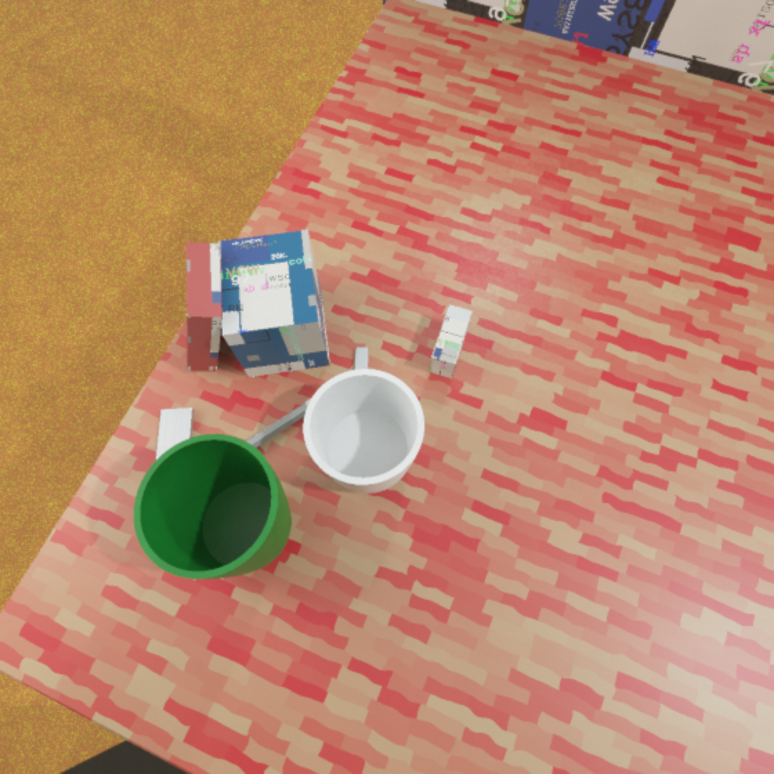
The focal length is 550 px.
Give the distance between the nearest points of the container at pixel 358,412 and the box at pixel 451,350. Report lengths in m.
0.050 m.
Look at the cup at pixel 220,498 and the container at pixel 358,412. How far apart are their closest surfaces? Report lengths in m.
0.029 m.
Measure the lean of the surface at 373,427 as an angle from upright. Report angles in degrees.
90°.
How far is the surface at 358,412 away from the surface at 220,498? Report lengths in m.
0.141 m.
